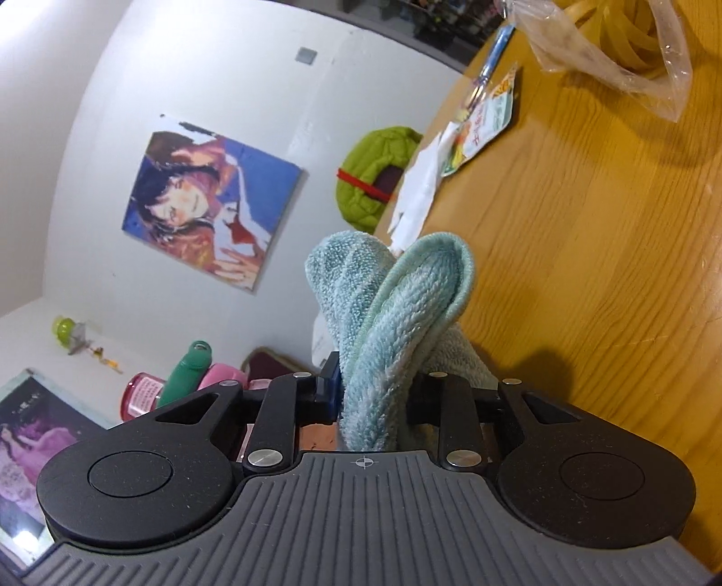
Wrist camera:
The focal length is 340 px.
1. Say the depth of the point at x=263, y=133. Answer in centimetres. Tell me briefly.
The depth of the point at x=263, y=133 is 147.3 cm.
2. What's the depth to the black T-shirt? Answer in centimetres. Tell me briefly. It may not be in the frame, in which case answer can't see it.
can't see it
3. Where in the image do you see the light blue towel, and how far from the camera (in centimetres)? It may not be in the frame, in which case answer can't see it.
x=397, y=325, 9.1 cm
